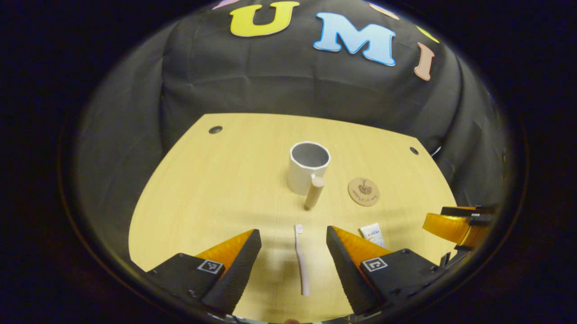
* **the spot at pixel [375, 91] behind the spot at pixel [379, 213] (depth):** 0.212 m
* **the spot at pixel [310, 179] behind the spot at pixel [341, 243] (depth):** 0.185 m
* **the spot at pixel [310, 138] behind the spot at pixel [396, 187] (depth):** 0.163 m
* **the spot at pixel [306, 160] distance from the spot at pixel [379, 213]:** 0.252 m
